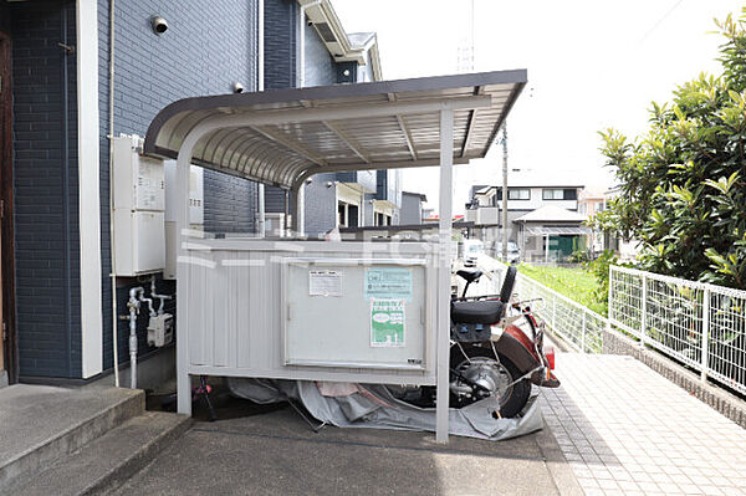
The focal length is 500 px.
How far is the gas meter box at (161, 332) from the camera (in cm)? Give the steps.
Edge pixels: (160, 313), (160, 347)
Physical size ≈ 31.2 cm
Size in the image = 347 - 313 = 34 px
Depth = focal length × physical size / size in the image = 500 × 31.2 / 34 = 458.8 cm
